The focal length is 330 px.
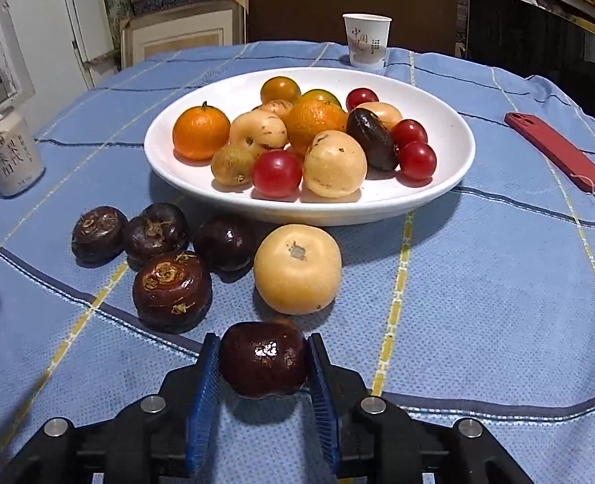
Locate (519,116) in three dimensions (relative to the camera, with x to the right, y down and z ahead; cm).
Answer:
(28.0, -15.7, 32.0)

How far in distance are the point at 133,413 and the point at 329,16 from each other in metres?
1.359

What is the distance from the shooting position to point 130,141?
0.303 m

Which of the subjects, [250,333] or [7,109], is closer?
[250,333]

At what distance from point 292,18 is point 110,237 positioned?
4.175 ft

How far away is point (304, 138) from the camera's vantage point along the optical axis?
0.706 feet

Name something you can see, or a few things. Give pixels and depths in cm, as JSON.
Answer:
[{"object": "white plate", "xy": [434, 195], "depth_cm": 16.4}, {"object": "dark red fruit", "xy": [263, 359], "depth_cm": 10.1}]

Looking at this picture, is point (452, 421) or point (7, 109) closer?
point (452, 421)

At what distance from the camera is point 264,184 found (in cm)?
19.1

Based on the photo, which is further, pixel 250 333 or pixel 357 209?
pixel 357 209

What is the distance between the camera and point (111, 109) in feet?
1.267

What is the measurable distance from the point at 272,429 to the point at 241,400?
0.063 feet

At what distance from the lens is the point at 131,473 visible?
0.048 meters

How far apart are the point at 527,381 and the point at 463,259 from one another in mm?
82

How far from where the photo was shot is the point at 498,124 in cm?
32.0

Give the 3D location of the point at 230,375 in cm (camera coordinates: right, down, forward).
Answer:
(-2.2, 4.5, 10.4)

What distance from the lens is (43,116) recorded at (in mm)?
1008

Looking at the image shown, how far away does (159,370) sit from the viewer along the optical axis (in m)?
0.137
